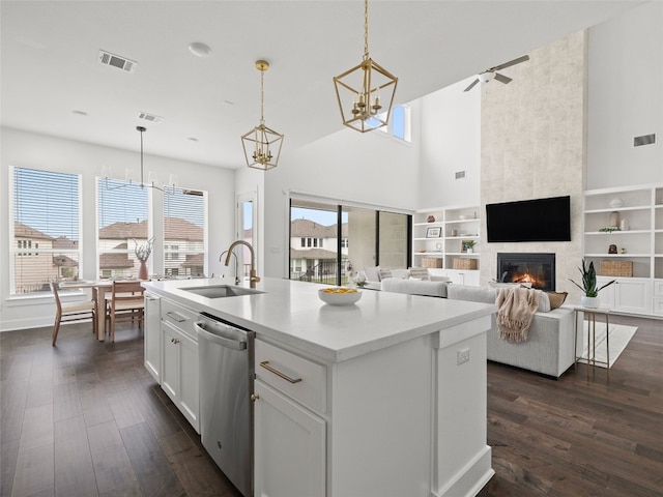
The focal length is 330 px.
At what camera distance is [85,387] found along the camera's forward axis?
2.80 metres

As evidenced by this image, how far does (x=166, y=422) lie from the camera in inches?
88.2

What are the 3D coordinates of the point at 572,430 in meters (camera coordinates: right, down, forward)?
(1.57, 1.18, 2.13)

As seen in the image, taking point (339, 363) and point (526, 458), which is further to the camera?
point (526, 458)

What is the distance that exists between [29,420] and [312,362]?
2.47 m

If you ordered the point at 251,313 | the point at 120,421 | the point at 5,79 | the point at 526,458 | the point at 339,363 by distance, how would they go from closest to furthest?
the point at 339,363
the point at 251,313
the point at 526,458
the point at 120,421
the point at 5,79

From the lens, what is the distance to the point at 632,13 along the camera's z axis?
5977mm

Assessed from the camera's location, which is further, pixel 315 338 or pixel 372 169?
pixel 372 169

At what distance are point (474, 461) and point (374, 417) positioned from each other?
34.1 inches

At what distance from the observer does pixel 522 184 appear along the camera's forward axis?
7031 mm

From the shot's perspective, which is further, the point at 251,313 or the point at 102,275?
the point at 102,275

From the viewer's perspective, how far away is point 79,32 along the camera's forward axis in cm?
250

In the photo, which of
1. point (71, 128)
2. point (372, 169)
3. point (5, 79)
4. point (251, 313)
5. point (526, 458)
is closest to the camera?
point (251, 313)

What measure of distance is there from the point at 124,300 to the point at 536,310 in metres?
5.01

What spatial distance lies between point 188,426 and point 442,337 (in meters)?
1.85

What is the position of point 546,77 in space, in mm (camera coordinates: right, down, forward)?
(4357, -3475, 6633)

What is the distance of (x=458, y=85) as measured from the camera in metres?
8.67

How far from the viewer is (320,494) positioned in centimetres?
106

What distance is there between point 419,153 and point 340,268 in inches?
170

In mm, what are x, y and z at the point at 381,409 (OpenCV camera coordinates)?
(180, 578, 1175)

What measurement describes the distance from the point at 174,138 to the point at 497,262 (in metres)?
6.83

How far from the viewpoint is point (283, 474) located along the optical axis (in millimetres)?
1235

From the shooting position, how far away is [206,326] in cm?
169
